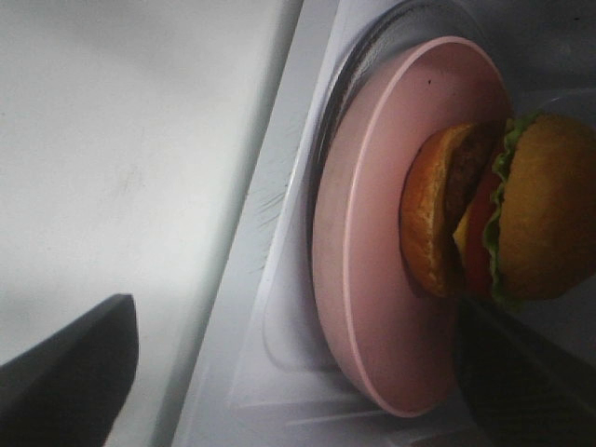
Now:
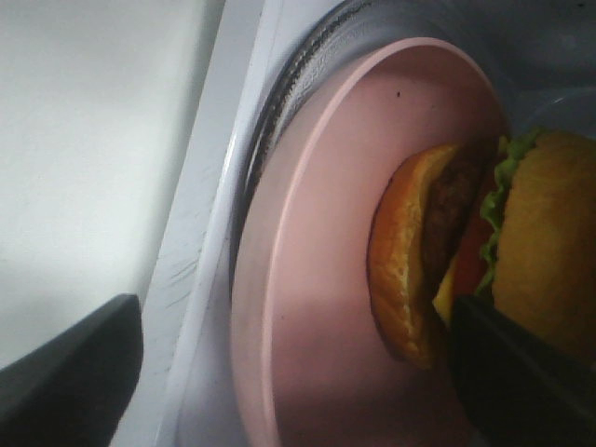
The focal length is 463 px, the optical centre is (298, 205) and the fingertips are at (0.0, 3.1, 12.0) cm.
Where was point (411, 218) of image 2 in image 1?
[438, 175]
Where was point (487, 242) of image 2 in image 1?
[496, 189]
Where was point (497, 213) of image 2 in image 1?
[505, 168]
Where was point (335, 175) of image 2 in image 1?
[380, 140]
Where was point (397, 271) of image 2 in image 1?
[425, 215]
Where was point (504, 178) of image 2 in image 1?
[510, 144]
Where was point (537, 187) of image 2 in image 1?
[535, 150]
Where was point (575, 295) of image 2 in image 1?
[560, 225]
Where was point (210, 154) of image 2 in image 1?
[292, 117]
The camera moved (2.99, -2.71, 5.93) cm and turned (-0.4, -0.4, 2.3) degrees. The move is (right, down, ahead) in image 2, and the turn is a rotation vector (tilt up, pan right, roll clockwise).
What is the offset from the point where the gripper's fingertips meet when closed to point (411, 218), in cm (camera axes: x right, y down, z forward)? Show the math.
In image 1: (438, 175)
Lens distortion: small
Corrected for the turn = (438, 175) rotated by (0.4, 0.4, -2.3) degrees = (440, 166)
Disparity in y = 166 - 218 = -52 px
Pixels from centre = 166 - 205 = -39 px
Depth = (focal length * move down - pixels from centre * move ahead) / disparity = (463 * (-2.71) - (-39) * 5.93) / (-52) = (-1254.73 - (-231.27)) / (-52) = -1023.46 / (-52) = 19.7 cm
Right of the camera = (x - centre x) * depth / focal length = (411 - 298) * 19.7 / 463 = 4.8 cm
Down from the camera = (y - centre y) * depth / focal length = (218 - 205) * 19.7 / 463 = 0.6 cm
From the fingertips = (right, down, depth) - fingertips = (4.8, 0.6, 19.7) - (0.0, 3.1, 12.0) = (4.8, -2.5, 7.7) cm
If I closed now, would that point be between the fingertips? no
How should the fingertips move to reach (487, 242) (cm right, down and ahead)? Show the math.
In image 1: (496, 189)
Lens distortion: small
Corrected for the turn = (496, 189) rotated by (0.4, 0.4, -2.3) degrees = (499, 178)
Disparity in y = 178 - 242 = -64 px
Pixels from centre = 178 - 205 = -27 px
Depth = (focal length * move down - pixels from centre * move ahead) / disparity = (463 * (-2.71) - (-27) * 5.93) / (-64) = (-1254.73 - (-160.11)) / (-64) = -1094.62 / (-64) = 17.1 cm
Right of the camera = (x - centre x) * depth / focal length = (487 - 298) * 17.1 / 463 = 7.0 cm
Down from the camera = (y - centre y) * depth / focal length = (242 - 205) * 17.1 / 463 = 1.4 cm
From the fingertips = (right, down, depth) - fingertips = (7.0, 1.4, 17.1) - (0.0, 3.1, 12.0) = (7.0, -1.7, 5.1) cm
If I closed now, would that point be between the fingertips? no
